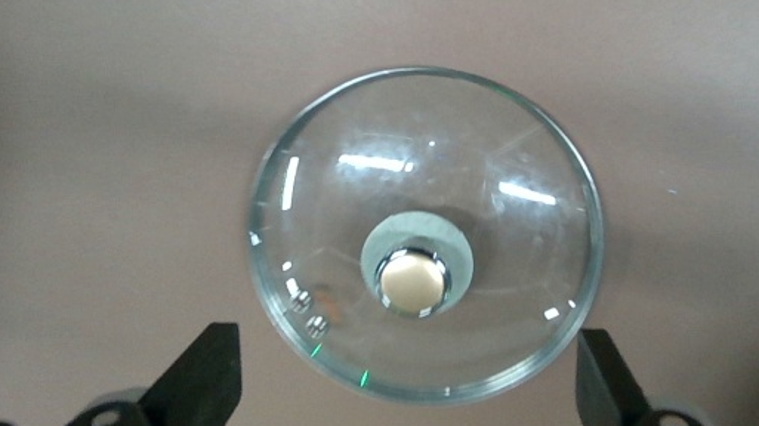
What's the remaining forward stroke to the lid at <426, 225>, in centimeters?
19.0 cm
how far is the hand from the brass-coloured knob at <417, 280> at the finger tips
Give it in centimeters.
17.5 cm
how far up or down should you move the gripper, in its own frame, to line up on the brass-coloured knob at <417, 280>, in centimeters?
down 3.4 cm
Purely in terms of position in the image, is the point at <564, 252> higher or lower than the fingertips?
higher
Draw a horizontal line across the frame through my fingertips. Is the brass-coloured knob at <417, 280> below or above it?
above
